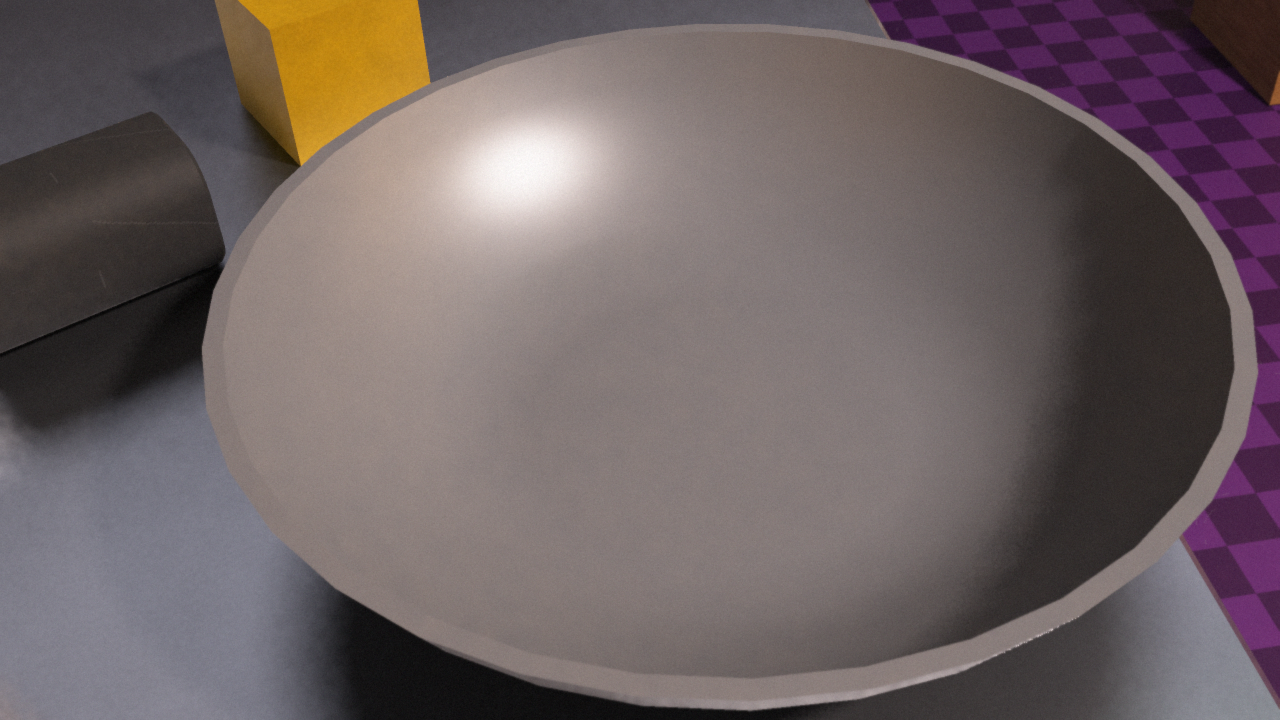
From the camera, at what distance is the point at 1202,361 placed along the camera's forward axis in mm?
204

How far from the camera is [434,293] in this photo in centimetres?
24.9

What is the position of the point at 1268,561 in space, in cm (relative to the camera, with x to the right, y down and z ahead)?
(54.6, 17.5, 124.2)

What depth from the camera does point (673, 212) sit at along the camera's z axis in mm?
269

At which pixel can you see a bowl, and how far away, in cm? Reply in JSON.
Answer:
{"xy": [729, 364], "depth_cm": 24.5}

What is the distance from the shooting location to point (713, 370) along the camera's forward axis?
0.799 feet

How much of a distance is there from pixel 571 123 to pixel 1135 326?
10.8cm

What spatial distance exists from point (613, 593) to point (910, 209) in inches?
3.79

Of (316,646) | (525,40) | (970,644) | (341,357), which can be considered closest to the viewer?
(970,644)

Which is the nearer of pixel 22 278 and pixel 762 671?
pixel 762 671

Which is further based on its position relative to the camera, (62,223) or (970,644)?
(62,223)

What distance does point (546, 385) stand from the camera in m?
0.242

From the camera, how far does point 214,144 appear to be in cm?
31.0

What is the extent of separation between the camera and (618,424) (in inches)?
9.24

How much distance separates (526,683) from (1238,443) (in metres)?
0.101

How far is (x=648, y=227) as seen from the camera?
268mm

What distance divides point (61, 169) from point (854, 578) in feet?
0.518

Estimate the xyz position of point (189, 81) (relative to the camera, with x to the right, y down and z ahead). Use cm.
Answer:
(-10.4, -6.4, 33.1)
